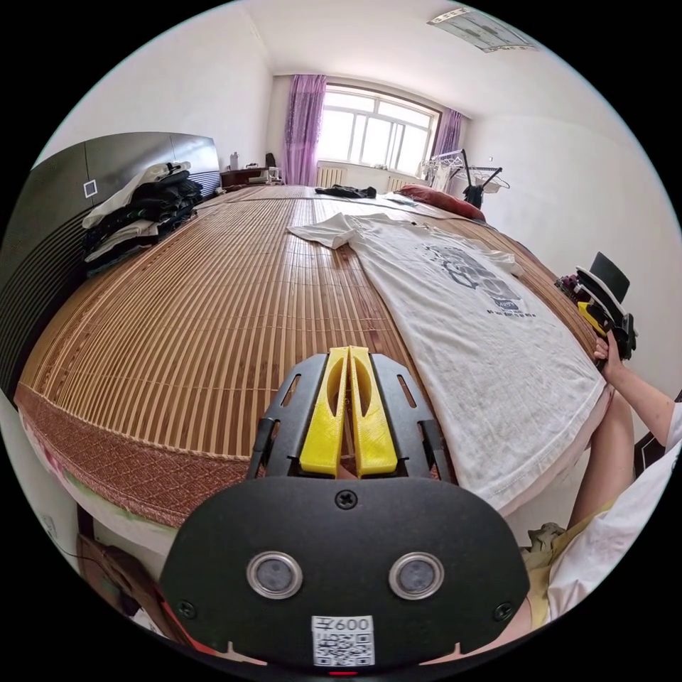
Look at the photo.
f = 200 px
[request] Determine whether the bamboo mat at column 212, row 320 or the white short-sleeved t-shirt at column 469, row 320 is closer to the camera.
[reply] The bamboo mat
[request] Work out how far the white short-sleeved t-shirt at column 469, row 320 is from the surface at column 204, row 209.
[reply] About 45.7 in
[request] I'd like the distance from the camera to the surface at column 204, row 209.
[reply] About 27.6 in
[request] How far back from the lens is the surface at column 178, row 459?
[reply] About 4.5 in
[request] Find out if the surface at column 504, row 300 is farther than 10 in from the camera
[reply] Yes
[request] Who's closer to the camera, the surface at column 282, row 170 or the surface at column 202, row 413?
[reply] The surface at column 202, row 413
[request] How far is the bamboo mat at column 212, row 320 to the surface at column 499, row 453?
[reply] About 14.4 in
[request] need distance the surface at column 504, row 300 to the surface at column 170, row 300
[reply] About 27.3 in
